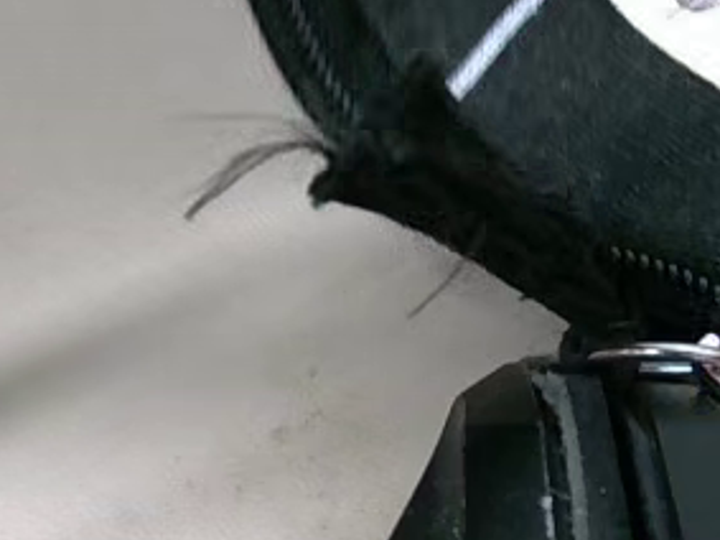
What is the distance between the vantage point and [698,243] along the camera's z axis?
0.300 ft

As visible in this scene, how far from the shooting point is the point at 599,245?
84 mm

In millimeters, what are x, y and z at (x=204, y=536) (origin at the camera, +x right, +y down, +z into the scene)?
(-17, 30, 113)

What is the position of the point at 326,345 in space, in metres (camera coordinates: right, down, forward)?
(-0.004, 0.009, 0.118)

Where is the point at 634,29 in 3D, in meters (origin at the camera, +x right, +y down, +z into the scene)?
(0.028, -0.025, 0.100)

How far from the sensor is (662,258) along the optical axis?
3.29 inches

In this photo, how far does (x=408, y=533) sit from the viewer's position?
0.07 metres

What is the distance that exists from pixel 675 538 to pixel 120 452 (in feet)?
0.24

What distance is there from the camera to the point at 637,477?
6.8 centimetres

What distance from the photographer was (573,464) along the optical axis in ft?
0.23

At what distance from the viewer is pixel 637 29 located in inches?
3.95

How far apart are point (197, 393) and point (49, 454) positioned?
1.8 cm

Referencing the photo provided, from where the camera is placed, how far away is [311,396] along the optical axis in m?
0.12

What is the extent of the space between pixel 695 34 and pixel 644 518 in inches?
2.23

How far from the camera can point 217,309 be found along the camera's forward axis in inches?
4.74

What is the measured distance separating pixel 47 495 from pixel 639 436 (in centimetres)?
7.1
